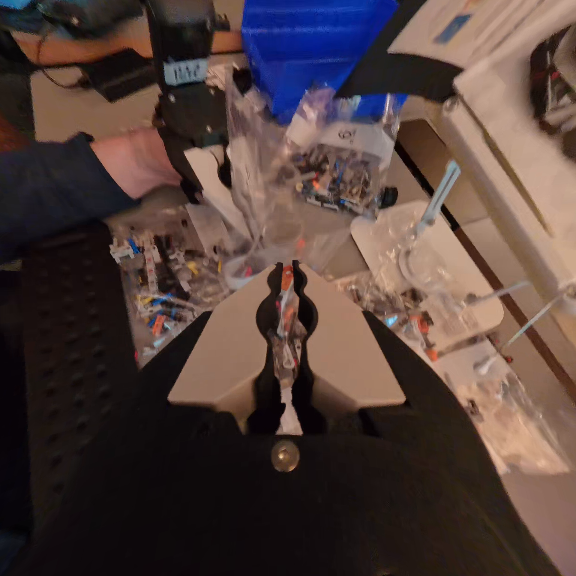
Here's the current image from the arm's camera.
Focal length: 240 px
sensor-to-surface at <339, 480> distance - 46 mm
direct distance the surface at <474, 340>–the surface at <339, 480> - 348 mm
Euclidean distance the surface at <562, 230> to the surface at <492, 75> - 145 mm
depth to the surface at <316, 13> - 468 mm
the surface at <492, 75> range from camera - 208 mm
